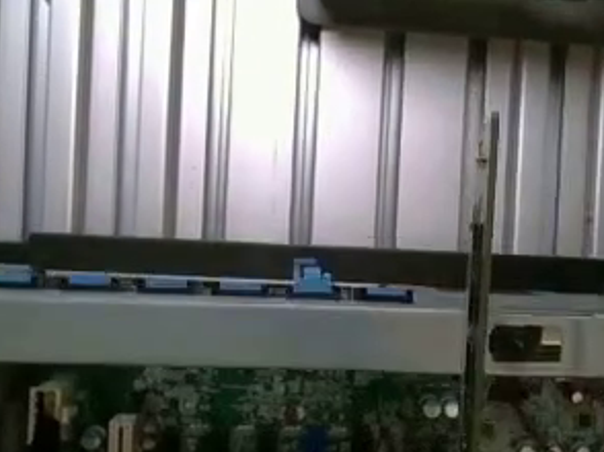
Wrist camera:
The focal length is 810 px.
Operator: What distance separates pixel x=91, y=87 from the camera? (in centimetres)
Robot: 37.3 centimeters.
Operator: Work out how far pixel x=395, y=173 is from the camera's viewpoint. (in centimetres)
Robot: 37.6 centimeters.
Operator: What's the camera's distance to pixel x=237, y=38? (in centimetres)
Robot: 37.6 centimeters.
